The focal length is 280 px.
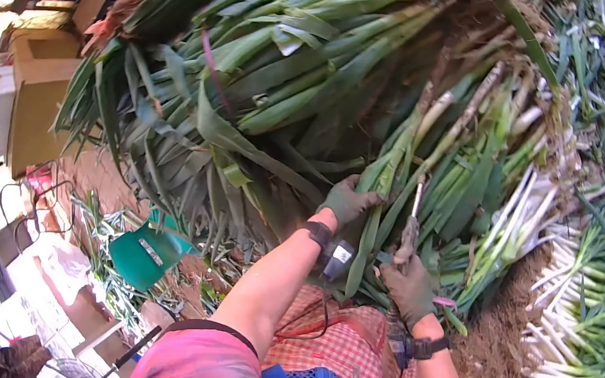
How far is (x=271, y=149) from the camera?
49.9 cm

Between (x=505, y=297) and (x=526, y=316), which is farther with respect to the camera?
(x=505, y=297)

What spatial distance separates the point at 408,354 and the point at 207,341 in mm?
348

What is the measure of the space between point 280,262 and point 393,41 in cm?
40.0

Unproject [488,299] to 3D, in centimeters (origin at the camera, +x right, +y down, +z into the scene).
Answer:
(74.9, 43.3, 89.5)

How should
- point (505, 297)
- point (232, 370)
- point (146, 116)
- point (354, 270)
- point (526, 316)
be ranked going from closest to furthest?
point (232, 370) → point (146, 116) → point (354, 270) → point (526, 316) → point (505, 297)

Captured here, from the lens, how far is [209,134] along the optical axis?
1.363ft

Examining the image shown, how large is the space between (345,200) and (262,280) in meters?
0.20

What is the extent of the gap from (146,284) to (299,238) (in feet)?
3.05

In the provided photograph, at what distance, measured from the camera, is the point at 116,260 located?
37.21 inches

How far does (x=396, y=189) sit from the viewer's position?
54.3 centimetres

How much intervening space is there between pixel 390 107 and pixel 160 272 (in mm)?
1092

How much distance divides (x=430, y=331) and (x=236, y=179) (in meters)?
0.40

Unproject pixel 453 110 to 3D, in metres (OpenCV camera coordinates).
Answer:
(0.306, -0.171, 0.513)

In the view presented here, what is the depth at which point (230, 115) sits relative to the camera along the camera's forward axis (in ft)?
1.40

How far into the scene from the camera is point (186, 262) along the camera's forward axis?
148.8 centimetres

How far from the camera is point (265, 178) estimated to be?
22.08 inches

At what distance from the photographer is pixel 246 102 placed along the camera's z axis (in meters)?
0.42

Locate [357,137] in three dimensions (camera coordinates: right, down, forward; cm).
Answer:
(11.2, -10.9, 57.1)

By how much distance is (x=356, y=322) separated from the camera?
544 millimetres

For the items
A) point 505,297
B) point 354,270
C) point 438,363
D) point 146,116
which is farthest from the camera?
point 505,297

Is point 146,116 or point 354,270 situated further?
point 354,270

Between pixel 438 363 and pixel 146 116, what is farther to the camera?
pixel 146 116
